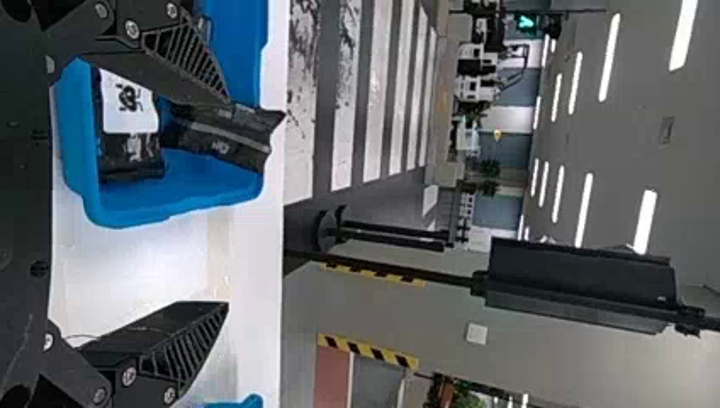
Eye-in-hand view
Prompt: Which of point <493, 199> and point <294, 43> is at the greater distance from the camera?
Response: Point <493, 199>

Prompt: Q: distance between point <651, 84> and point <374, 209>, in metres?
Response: 3.33 m

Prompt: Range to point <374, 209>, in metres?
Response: 3.96 m

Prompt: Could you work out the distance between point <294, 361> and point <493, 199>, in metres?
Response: 10.37 m

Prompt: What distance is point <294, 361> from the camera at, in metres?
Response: 2.57 m

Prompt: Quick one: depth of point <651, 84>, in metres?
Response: 3.99 m

